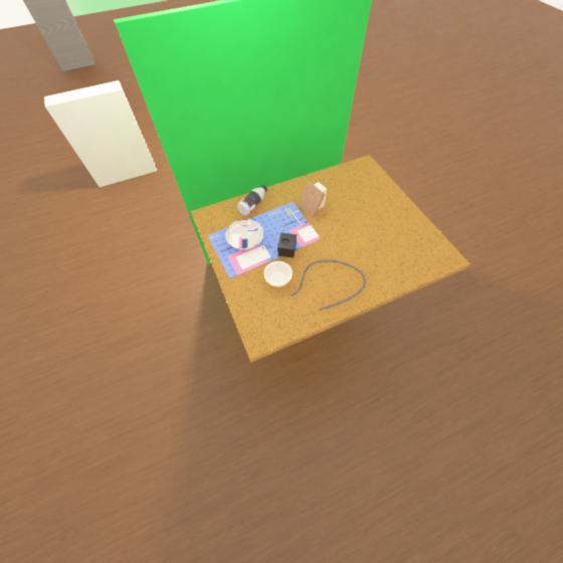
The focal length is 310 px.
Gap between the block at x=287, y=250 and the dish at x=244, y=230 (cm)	5.9 cm
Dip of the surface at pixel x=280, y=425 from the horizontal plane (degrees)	0°
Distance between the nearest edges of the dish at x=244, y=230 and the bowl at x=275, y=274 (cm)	9.3 cm
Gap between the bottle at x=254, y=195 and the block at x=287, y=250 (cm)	16.2 cm
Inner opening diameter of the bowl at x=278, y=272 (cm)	7.9 cm
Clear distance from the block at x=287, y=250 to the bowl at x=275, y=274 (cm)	4.5 cm
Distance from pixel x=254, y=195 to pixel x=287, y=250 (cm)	26.7 cm
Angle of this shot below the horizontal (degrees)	59°
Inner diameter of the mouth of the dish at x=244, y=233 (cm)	12.3 cm
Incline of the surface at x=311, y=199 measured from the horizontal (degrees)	67°
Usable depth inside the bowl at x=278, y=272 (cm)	3.1 cm
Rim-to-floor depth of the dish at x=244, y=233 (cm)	2.3 cm
